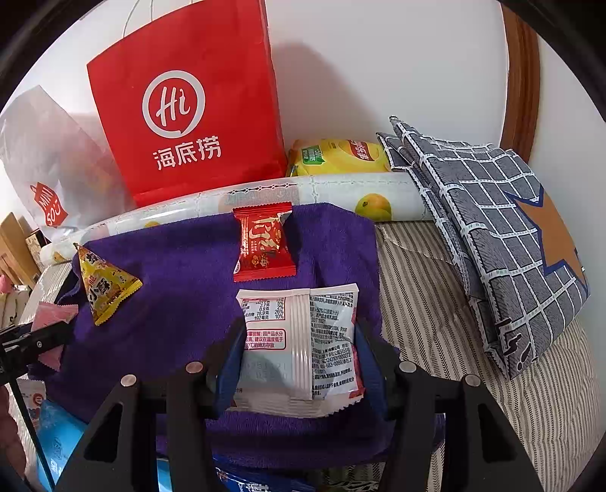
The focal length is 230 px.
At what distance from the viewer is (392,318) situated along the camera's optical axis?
17.2cm

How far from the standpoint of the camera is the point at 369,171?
10.65 inches

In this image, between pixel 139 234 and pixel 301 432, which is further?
pixel 139 234

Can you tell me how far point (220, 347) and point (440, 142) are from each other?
0.357 metres

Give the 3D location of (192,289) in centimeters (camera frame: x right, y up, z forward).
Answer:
(-9.9, -2.4, 19.8)

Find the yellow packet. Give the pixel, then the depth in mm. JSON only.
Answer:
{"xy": [104, 288], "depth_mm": 177}

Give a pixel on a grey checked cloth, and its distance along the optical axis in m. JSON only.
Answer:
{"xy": [492, 227], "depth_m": 0.177}

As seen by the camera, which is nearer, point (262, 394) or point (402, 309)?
point (262, 394)

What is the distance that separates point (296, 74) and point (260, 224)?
0.257m

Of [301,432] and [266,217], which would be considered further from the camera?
[266,217]

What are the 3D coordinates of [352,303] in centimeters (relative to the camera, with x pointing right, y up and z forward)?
(2.7, -2.0, 11.3)

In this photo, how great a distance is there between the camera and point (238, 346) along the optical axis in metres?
0.090

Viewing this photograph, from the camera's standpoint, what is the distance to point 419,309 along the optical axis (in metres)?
0.174

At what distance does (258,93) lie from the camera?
183 mm

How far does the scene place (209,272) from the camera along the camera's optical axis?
0.687ft

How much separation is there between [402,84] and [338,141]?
0.519 ft

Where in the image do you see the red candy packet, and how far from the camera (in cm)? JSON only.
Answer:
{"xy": [263, 242], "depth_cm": 19.8}

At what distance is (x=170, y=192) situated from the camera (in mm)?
264

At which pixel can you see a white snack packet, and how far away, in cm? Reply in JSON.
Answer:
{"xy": [299, 341], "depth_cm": 9.9}

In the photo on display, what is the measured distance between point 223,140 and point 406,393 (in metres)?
0.266

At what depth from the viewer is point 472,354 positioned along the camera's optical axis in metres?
0.137
